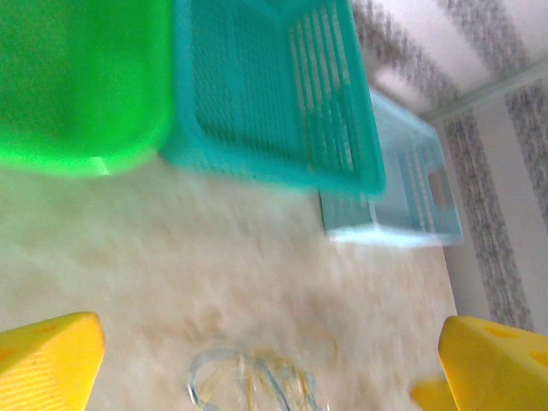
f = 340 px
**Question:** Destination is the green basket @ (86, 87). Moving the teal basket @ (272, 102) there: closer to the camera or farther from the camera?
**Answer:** Closer

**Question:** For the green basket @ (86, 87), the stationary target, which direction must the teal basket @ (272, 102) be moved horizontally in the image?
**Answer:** Left

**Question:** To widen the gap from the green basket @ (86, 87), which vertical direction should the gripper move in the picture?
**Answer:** Down

